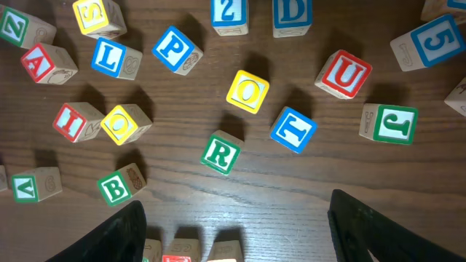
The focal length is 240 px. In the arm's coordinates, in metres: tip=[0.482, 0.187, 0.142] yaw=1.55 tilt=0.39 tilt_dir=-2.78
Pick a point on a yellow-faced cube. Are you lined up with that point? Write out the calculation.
Yellow-faced cube: at (250, 86)
Spot straight below the gripper: (253, 154)
Error right in the picture ≈ -0.001 m
Error up in the picture ≈ 0.063 m
Picture right, in the arm's axes = (cos(yaw), sin(yaw)) = (cos(1.55), sin(1.55)) = (0.021, 1.000)
Picture up, in the arm's axes = (-sin(yaw), cos(yaw)) = (-1.000, 0.021)
Move = error right × picture right + error up × picture up = -0.001 × (0.021, 1.000) + 0.063 × (-1.000, 0.021) = (-0.063, 0.000) m
Target = tip + move = (0.482, 0.187) + (-0.063, 0.000) = (0.419, 0.187) m
Distance to move = √((-0.063)² + 0.000²) = 0.063 m
Lined up (within 0.02 m)? 0.063 ≥ 0.02, so no
